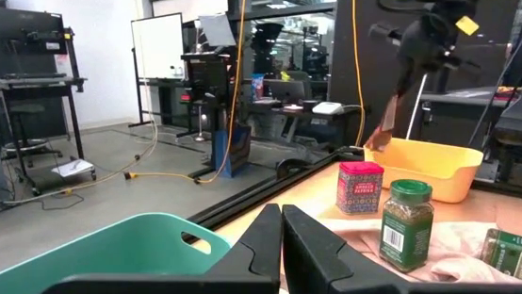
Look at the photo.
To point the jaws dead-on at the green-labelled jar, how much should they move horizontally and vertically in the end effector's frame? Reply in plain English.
About 173 mm right and 120 mm down.
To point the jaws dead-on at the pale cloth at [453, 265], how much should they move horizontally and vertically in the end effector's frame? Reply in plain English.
About 214 mm right and 155 mm down.
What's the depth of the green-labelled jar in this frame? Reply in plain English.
Somewhere near 342 mm.
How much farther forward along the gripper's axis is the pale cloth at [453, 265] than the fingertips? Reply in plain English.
Looks like 172 mm.
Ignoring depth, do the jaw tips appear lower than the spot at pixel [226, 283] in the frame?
No.
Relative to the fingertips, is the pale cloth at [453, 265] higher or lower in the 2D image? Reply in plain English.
The pale cloth at [453, 265] is lower in the 2D image.
